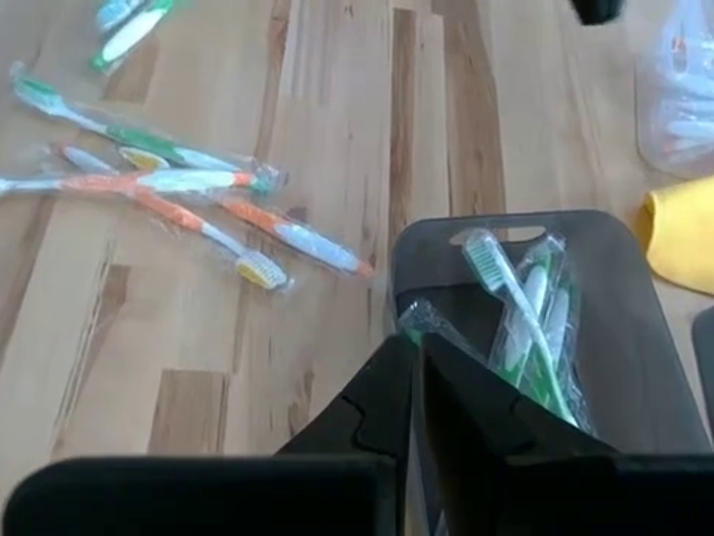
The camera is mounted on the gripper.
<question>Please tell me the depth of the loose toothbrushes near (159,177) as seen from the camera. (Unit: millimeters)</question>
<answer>329 millimeters</answer>
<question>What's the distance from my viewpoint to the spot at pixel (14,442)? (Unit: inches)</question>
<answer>10.3 inches</answer>
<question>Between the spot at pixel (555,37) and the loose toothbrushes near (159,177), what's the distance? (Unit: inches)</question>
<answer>14.1 inches</answer>
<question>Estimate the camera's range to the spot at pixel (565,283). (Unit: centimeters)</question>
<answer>26.9 centimeters</answer>
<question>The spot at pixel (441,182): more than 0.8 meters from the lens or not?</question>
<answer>No</answer>
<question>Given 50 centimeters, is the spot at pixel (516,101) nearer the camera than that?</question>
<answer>Yes</answer>
